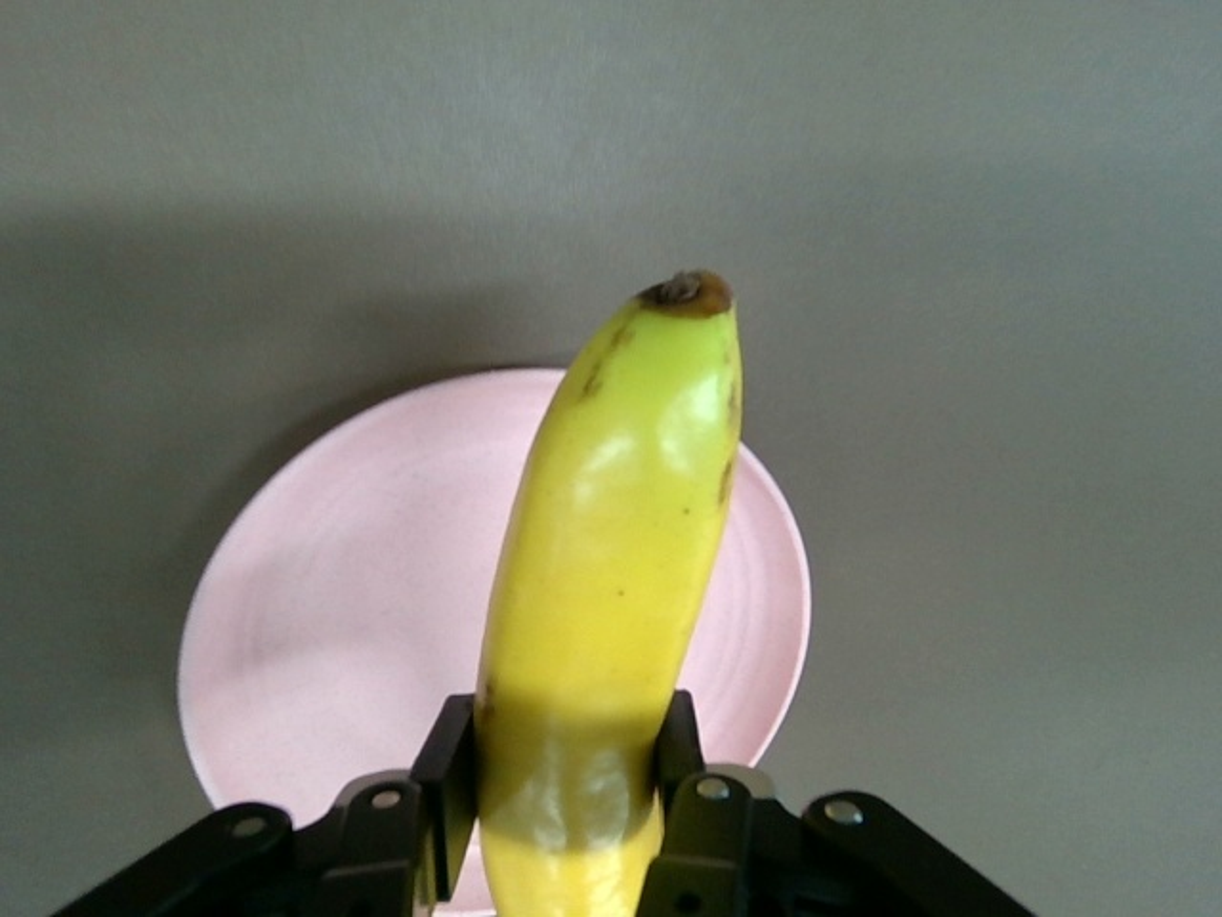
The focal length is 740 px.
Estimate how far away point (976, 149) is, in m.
0.243
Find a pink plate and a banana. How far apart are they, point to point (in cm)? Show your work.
Pink plate: at (337, 606), depth: about 22.2 cm
Banana: at (617, 520), depth: about 11.7 cm
Gap across the image: about 9.1 cm
Depth gap = 22.2 - 11.7 = 10.5 cm
Distance = sqrt(gap across the image^2 + depth gap^2) = sqrt(9.1^2 + 10.5^2) = 13.9 cm
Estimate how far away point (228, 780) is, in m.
0.218
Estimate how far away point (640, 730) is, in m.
0.133
